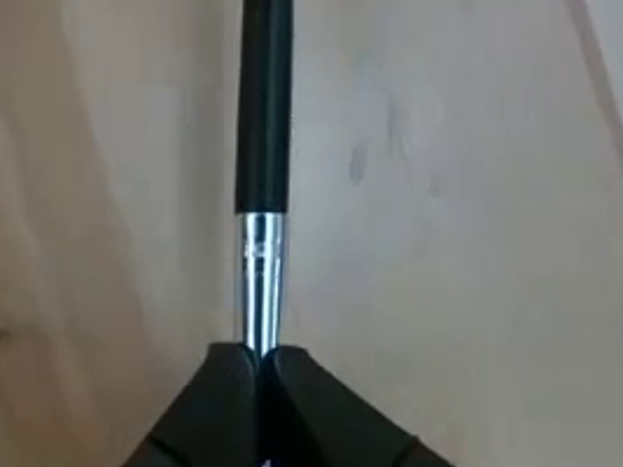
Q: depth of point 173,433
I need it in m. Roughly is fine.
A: about 0.08 meters
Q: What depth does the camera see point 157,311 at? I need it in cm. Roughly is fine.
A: about 12 centimeters
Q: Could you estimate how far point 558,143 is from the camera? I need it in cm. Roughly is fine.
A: about 15 centimeters
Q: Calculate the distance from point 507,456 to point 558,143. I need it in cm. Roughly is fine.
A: about 6 centimeters
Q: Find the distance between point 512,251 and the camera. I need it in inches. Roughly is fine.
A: about 6 inches
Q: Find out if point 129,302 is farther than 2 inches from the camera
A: yes
